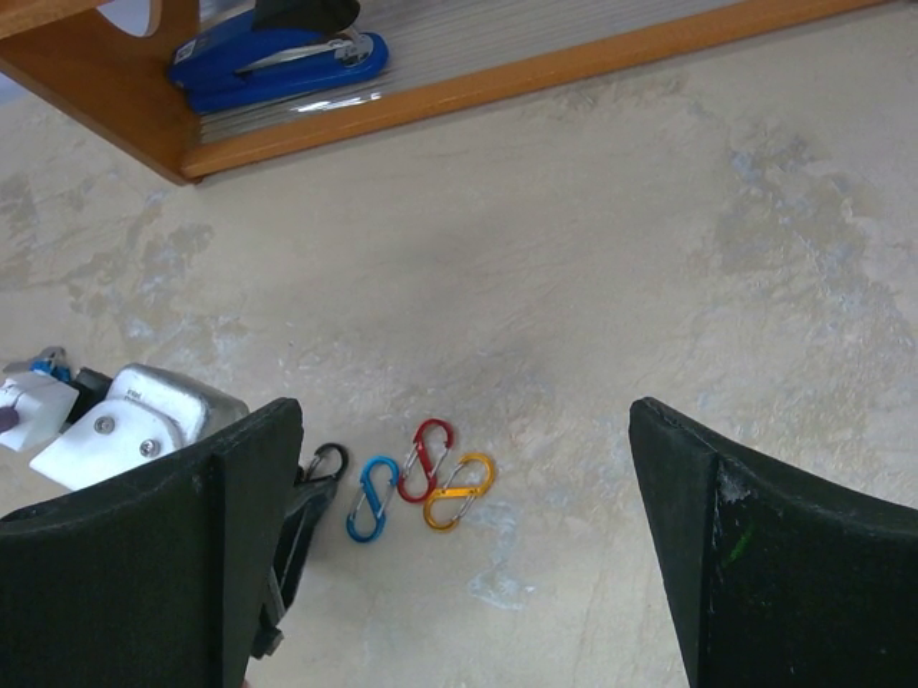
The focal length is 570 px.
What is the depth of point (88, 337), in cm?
40.9
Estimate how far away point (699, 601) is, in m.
0.106
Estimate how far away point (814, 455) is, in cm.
29.1
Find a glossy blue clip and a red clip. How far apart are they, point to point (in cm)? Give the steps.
Glossy blue clip: at (367, 495), depth ≈ 33.6 cm
Red clip: at (419, 455), depth ≈ 33.2 cm
Gap in the image plane ≈ 4.0 cm
Depth gap = 33.6 - 33.2 = 0.4 cm
Distance = sqrt(gap in the image plane^2 + depth gap^2) = sqrt(4.0^2 + 0.4^2) = 4.0 cm
